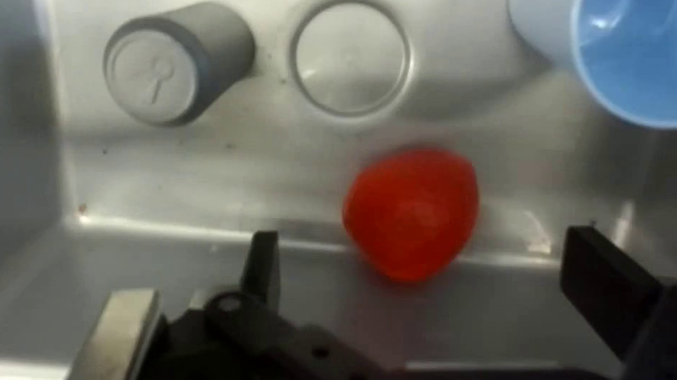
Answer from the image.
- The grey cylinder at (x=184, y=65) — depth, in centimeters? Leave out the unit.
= 13.1
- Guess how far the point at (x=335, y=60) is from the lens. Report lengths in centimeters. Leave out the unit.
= 18.2
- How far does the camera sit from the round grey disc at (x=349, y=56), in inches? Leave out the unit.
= 7.2
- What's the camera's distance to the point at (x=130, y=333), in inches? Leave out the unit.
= 4.0
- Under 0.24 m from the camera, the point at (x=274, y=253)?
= yes
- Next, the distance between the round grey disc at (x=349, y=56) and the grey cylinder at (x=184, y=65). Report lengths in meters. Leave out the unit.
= 0.068
